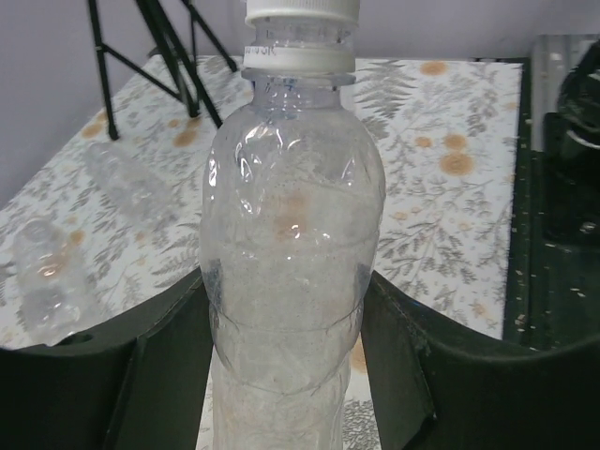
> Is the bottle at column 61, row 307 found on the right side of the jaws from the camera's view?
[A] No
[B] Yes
[A]
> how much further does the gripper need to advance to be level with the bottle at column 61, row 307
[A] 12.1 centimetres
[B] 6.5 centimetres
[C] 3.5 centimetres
[A]
